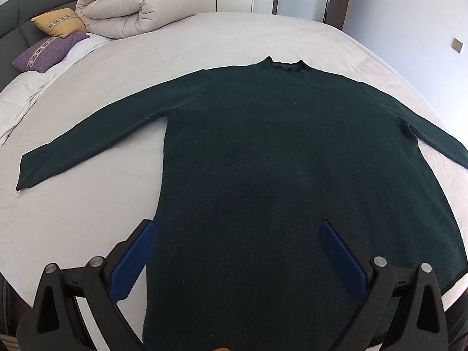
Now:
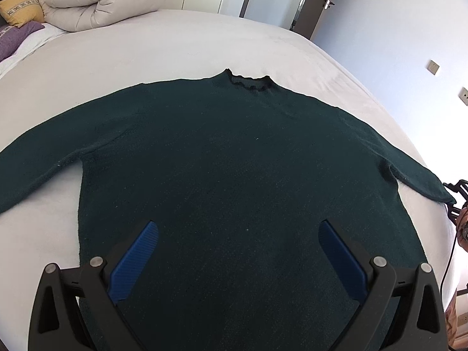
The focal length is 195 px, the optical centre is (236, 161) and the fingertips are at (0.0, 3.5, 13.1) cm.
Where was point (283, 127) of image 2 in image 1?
[316, 95]
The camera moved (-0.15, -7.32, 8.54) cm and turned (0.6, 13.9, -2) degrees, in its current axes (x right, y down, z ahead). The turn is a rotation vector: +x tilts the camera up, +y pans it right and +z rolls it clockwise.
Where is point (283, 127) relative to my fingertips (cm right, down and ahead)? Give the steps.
Same point in image 1: (316, 95)
Lens distortion: too large to triangulate
Estimated depth ≈ 30.4 cm
Right of the camera ≈ 7.7 cm
Down from the camera ≈ -5.5 cm
Offset = (right, down, depth) − fingertips = (7.7, -5.5, 30.4) − (0.0, 3.5, 13.1) = (7.7, -9.0, 17.3) cm
Between the fingers? no
